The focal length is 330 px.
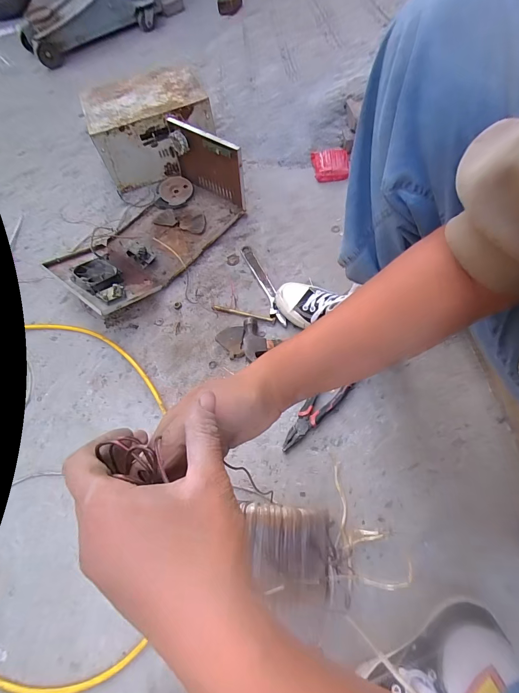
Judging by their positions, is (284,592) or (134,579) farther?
(284,592)

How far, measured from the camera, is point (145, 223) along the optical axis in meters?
0.84

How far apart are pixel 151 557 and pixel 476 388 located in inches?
24.46

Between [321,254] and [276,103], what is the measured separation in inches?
19.71

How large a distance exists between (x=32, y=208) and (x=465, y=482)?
115.7 centimetres

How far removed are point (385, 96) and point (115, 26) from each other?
4.350 ft

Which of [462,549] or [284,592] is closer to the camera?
[284,592]

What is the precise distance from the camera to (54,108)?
1.07 m

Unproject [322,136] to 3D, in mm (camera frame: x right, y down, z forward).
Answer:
(169, -566, 895)

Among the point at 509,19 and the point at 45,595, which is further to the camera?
the point at 45,595

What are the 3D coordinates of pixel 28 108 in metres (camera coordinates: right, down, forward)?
(-0.757, -0.779, 1.087)

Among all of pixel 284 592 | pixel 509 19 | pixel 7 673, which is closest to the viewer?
pixel 509 19

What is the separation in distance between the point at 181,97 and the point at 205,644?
989mm

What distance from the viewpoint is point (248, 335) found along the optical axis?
2.153 ft

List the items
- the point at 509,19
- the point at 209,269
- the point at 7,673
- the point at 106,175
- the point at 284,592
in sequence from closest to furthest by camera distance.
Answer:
1. the point at 509,19
2. the point at 284,592
3. the point at 7,673
4. the point at 209,269
5. the point at 106,175

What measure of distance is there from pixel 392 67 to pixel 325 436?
0.50 m

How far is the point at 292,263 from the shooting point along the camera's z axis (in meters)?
0.77

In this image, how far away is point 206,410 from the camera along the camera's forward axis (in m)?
0.21

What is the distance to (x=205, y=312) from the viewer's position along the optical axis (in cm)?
72.1

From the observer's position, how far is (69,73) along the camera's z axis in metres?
1.16

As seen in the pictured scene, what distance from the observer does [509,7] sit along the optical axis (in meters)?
0.24

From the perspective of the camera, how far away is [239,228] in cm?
82.8

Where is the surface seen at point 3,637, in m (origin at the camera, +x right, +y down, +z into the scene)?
(-0.368, 0.417, 0.477)
